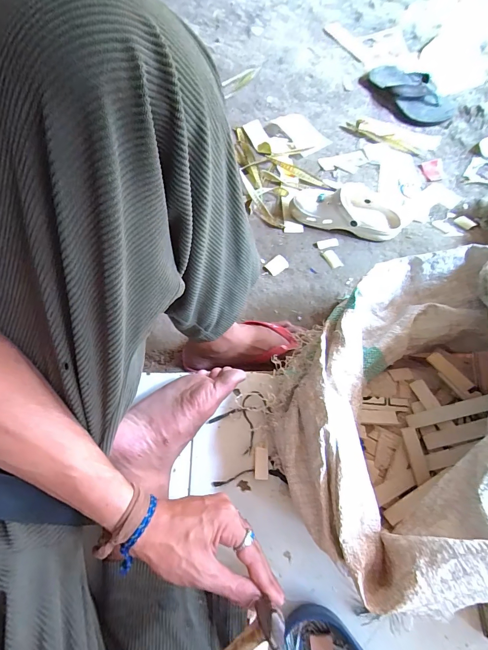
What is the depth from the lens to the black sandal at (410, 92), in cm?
92.2
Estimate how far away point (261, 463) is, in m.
0.452
